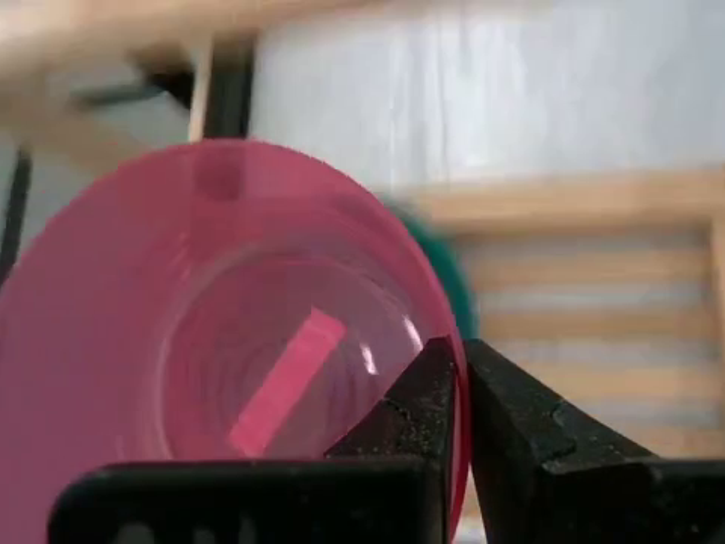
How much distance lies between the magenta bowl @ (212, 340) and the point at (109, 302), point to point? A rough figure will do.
Roughly 29 millimeters.
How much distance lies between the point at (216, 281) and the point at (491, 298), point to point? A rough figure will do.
Roughly 141 millimeters.
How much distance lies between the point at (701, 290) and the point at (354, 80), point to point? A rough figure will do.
Roughly 225 millimeters.
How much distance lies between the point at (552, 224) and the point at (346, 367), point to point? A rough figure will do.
Roughly 130 millimeters.
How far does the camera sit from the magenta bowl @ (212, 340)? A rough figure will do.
Roughly 144 millimeters.
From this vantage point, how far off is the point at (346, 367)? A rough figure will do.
Roughly 132 millimeters.
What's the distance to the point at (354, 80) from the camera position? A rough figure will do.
Roughly 305 millimeters.
